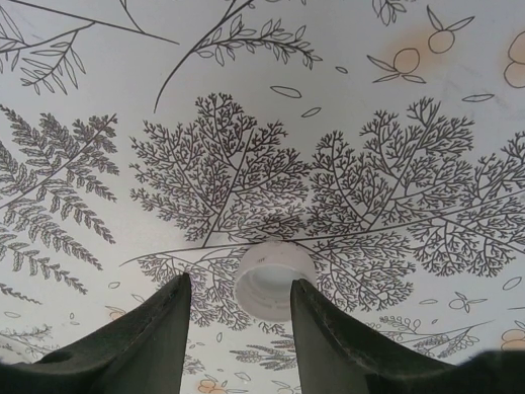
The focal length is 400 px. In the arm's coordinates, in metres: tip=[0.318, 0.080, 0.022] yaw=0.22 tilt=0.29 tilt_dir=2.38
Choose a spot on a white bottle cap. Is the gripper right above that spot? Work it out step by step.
White bottle cap: pixel (272, 264)
Going straight down, the gripper lands at: (239, 284)
Offset right in the picture ≈ 0.011 m
Offset up in the picture ≈ 0.010 m
Picture right, in the arm's axes = (cos(yaw), sin(yaw)) = (cos(0.22), sin(0.22)) = (0.976, 0.218)
Picture up, in the arm's axes = (-sin(yaw), cos(yaw)) = (-0.218, 0.976)
Move = offset right × picture right + offset up × picture up = 0.011 × (0.976, 0.218) + 0.010 × (-0.218, 0.976) = (0.009, 0.012) m
New position = tip + move = (0.318, 0.080) + (0.009, 0.012) = (0.327, 0.092) m
Length of the move = √(0.009² + 0.012²) = 0.015 m
Lined up (within 0.02 m)? 0.015 < 0.02, so yes
